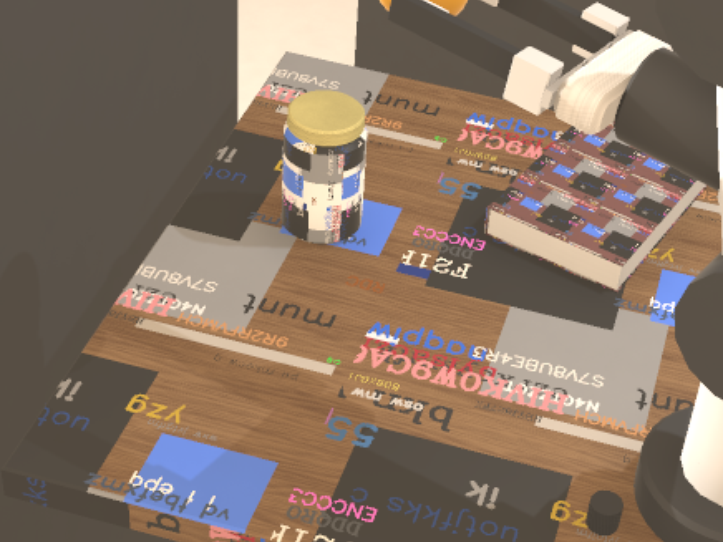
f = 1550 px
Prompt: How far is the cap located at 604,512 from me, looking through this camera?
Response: 1041 millimetres.

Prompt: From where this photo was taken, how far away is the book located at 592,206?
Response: 1293 millimetres.

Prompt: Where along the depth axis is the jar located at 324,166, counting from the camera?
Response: 1223 millimetres.

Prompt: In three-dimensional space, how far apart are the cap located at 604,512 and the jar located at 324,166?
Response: 363 millimetres.

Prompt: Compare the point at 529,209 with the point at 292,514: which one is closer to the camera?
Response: The point at 292,514.

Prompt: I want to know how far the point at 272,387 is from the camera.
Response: 1149 millimetres.

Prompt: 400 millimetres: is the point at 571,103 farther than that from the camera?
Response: Yep.

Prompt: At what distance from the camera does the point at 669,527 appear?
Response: 1035 millimetres.

